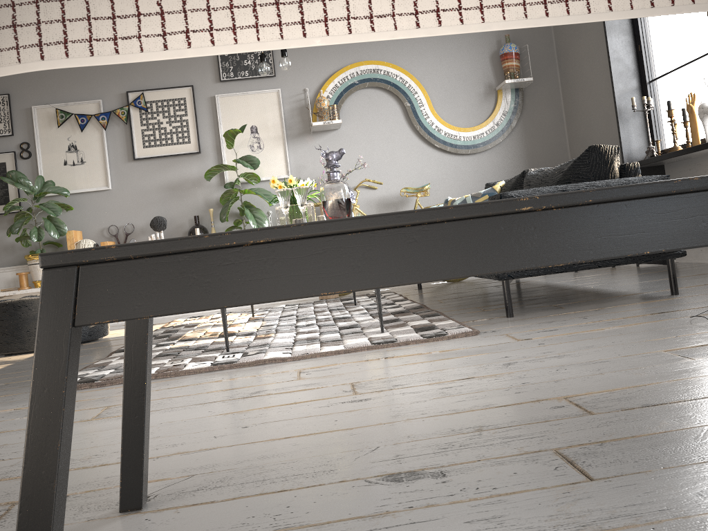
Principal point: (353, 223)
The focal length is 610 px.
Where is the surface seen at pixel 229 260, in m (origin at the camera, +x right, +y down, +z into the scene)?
(-0.15, 0.04, 0.74)

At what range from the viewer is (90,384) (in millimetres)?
2343

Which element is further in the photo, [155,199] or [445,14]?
[155,199]

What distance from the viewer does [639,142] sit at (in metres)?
4.72

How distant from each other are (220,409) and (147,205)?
3.92 metres

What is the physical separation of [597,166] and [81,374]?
264 cm

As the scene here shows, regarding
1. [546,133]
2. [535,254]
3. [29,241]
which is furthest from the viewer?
[546,133]

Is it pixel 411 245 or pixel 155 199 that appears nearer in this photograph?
pixel 411 245

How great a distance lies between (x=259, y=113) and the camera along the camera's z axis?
5446 millimetres

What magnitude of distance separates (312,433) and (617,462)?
0.67 meters

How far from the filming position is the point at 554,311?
2879 millimetres

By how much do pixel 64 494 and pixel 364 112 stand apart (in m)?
5.03

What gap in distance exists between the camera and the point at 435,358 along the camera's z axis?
2.12 m

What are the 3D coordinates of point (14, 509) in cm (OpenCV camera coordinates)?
(-65, 55, 117)

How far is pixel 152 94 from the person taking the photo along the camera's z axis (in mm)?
5376

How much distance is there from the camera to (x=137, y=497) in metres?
1.08

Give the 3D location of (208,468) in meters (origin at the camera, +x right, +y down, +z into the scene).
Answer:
(-0.30, 0.51, 1.27)

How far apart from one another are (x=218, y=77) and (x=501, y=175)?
271 centimetres

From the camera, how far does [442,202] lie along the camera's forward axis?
5572mm

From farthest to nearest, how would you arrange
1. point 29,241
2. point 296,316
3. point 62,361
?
1. point 29,241
2. point 296,316
3. point 62,361

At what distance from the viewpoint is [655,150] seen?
4.55m

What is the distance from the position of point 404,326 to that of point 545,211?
85.0 inches

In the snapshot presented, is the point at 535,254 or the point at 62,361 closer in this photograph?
the point at 62,361
